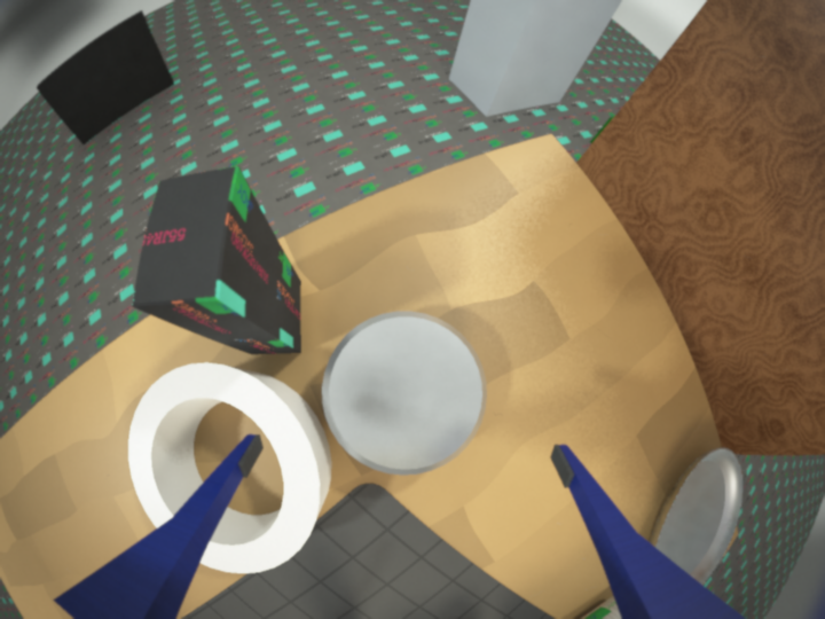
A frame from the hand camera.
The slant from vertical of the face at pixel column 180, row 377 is 90 degrees.
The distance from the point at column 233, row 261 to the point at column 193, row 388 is 8.5 centimetres.
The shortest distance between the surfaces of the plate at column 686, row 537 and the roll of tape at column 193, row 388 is 25.1 centimetres.
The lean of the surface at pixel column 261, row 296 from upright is 0 degrees.
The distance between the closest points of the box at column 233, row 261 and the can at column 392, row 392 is 2.2 centimetres.
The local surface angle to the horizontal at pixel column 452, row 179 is 0 degrees.
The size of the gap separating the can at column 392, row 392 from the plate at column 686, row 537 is 19.2 centimetres.
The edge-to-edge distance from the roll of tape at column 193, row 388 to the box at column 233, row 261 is 1.0 centimetres.
